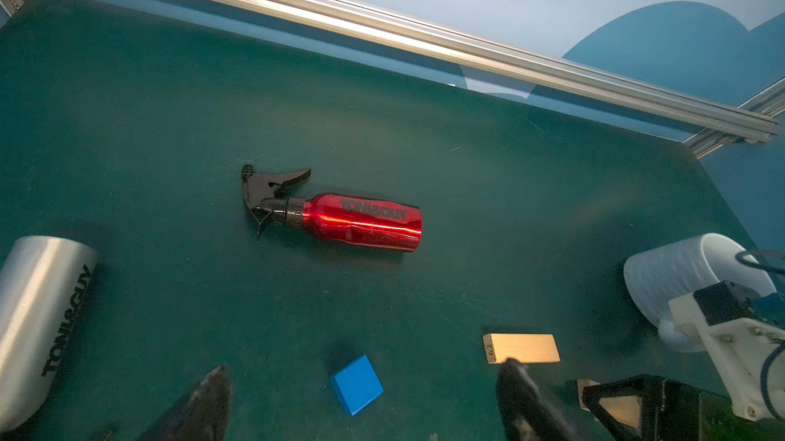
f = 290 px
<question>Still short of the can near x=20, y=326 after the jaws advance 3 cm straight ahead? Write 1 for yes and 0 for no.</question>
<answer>1</answer>
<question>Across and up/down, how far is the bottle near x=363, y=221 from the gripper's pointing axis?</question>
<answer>Right: 0.3 cm; down: 4.9 cm</answer>
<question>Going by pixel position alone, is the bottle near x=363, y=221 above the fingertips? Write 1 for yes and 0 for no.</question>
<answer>1</answer>
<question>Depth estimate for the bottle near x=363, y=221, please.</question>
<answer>About 27.6 cm</answer>
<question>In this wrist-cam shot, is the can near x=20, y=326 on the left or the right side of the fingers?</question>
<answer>Left</answer>
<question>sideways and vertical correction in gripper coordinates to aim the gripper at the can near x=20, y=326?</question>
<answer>Left: 21.8 cm; down: 5.9 cm</answer>
